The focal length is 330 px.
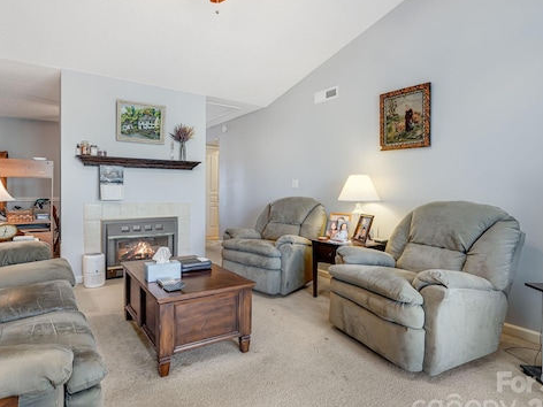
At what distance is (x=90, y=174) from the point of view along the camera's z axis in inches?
151

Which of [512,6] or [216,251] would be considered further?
[216,251]

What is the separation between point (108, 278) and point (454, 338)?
368 cm

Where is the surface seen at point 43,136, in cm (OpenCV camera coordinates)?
(-427, -126, 573)

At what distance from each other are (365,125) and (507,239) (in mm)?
1987

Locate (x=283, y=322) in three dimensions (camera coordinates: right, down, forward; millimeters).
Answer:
(92, 1024, 2868)

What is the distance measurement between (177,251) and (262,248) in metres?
1.62

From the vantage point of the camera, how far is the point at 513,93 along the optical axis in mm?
2757

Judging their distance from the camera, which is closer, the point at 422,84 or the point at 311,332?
the point at 311,332

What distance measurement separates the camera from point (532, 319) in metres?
2.71

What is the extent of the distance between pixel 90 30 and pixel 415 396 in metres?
4.06

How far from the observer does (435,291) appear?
6.73 feet

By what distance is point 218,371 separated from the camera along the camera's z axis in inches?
81.4

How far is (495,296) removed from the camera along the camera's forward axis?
228cm

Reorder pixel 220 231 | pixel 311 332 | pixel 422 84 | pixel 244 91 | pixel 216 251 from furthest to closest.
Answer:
pixel 220 231
pixel 216 251
pixel 244 91
pixel 422 84
pixel 311 332

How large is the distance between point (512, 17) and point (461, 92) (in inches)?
24.7

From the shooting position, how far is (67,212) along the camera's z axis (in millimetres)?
3702

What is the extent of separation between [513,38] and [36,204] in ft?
22.1

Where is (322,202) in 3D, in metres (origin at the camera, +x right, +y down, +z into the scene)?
(0.66, -0.02, 4.42)

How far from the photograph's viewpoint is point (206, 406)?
5.69 feet

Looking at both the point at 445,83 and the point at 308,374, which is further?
the point at 445,83

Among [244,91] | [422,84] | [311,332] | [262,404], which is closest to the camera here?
[262,404]

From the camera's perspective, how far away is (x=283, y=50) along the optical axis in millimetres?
4007
